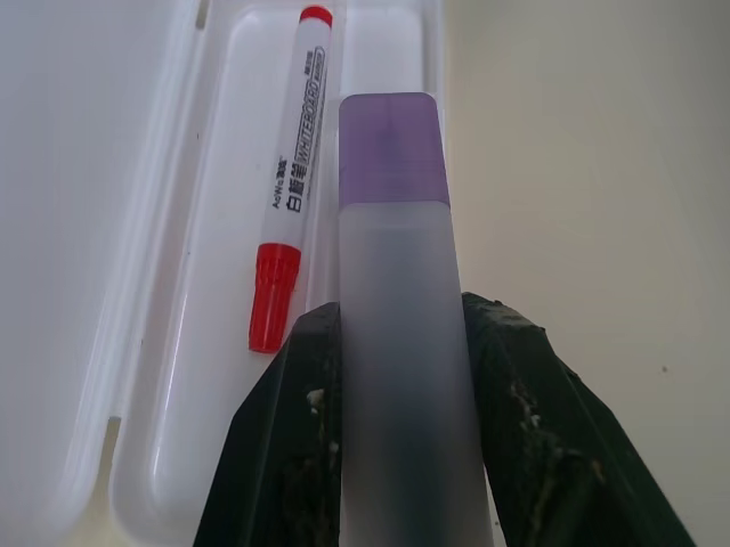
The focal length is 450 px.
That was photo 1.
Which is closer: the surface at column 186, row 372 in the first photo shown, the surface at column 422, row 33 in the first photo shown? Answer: the surface at column 186, row 372 in the first photo shown
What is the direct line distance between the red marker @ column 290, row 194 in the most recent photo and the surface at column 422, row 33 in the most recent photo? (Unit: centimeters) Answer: around 9.4 centimetres
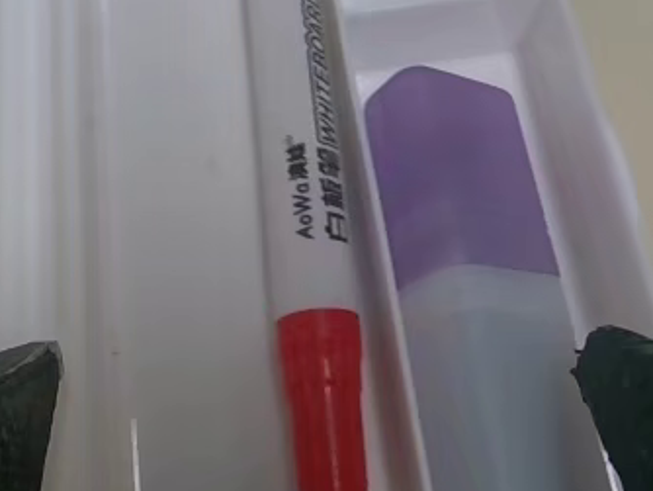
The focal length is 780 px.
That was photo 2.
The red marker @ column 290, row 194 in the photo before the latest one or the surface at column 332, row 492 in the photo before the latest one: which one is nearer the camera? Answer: the surface at column 332, row 492 in the photo before the latest one
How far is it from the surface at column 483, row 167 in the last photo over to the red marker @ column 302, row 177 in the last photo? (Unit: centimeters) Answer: around 2.9 centimetres
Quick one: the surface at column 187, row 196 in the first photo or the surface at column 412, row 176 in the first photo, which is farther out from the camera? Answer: the surface at column 187, row 196 in the first photo
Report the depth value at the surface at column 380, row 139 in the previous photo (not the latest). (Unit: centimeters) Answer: around 10.5 centimetres
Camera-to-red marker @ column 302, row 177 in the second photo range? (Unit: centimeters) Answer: around 12.0 centimetres
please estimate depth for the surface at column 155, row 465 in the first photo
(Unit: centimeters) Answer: around 13.6 centimetres
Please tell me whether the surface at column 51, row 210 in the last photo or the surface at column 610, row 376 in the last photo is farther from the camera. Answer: the surface at column 51, row 210 in the last photo
